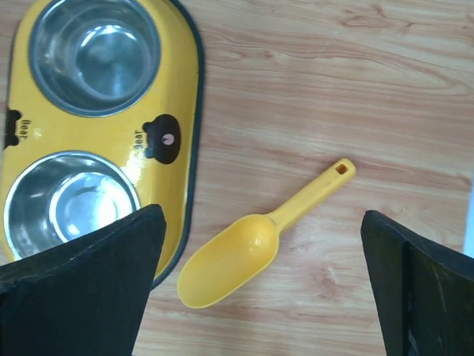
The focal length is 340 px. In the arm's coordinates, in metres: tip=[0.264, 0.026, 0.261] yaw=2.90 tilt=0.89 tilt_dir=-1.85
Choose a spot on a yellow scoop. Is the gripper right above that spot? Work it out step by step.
Yellow scoop: pixel (230, 260)
Where the gripper would land: (262, 190)
Gap right in the image ≈ -0.034 m
Gap up in the image ≈ -0.071 m
Image right, in the arm's axes = (cos(yaw), sin(yaw)) = (cos(2.90), sin(2.90)) = (-0.971, 0.239)
Image up, in the arm's axes = (-sin(yaw), cos(yaw)) = (-0.239, -0.971)
Move = gap right × image right + gap up × image up = -0.034 × (-0.971, 0.239) + (-0.071) × (-0.239, -0.971) = (0.050, 0.061) m
Goal = tip + move = (0.264, 0.026) + (0.050, 0.061) = (0.314, 0.087) m
Length of the move = √(0.050² + 0.061²) = 0.079 m
Lined up (within 0.02 m)? 0.079 ≥ 0.02, so no
